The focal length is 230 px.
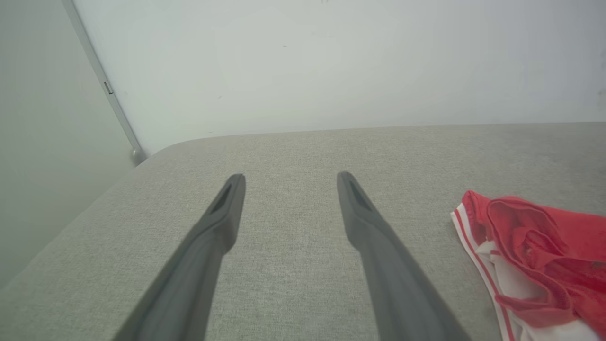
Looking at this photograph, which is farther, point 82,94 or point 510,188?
point 82,94

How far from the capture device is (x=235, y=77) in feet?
2.138

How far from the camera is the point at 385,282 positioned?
2.43 inches

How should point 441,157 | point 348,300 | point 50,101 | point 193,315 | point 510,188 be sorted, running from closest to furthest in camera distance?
point 193,315 → point 348,300 → point 510,188 → point 441,157 → point 50,101

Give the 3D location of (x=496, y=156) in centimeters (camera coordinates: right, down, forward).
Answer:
(29.4, -1.0, 34.3)

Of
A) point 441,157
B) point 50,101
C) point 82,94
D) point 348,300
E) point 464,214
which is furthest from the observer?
point 82,94

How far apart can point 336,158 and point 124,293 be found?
0.311 meters

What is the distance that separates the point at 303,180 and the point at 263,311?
0.177 metres

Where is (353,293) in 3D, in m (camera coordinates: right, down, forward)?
(0.044, 0.113, 0.198)

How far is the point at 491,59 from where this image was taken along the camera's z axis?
0.559 metres

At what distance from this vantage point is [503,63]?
0.561 m

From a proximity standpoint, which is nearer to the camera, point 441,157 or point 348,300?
point 348,300

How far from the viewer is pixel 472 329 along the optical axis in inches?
6.66

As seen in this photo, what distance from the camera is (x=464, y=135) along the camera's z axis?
16.41 inches

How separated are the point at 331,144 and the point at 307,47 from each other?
30.8 centimetres

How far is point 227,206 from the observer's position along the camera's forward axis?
0.085m

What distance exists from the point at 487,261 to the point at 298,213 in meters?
0.192

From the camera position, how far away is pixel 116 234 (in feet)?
0.929

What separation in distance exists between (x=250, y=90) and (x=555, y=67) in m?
0.803

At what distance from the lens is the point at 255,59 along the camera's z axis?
0.619 metres

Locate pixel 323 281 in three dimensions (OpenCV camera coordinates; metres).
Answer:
(0.018, 0.108, 0.208)

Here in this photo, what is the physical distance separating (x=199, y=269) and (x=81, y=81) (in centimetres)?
84.9
